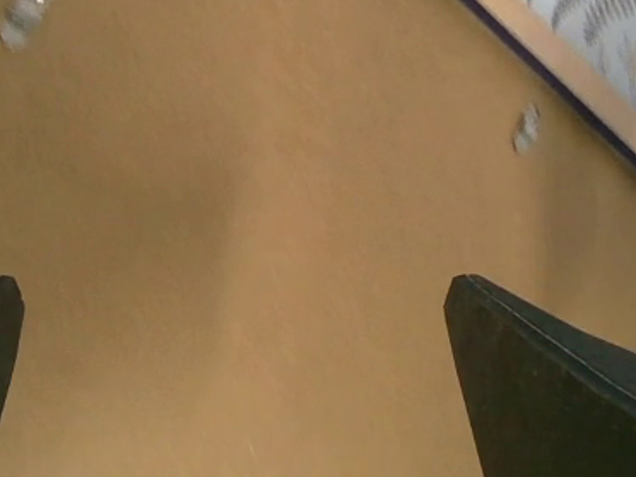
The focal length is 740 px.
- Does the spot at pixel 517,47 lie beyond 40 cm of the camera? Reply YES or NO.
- NO
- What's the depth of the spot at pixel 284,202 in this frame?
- 24.7 cm
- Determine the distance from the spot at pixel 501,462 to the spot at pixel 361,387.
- 14.4 cm
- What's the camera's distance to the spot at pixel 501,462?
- 12.4 cm
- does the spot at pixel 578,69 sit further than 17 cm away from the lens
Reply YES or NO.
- YES
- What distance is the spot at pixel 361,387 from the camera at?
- 26.7 cm
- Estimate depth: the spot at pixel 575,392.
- 9.7 cm
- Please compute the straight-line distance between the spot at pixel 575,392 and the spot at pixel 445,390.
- 19.4 cm
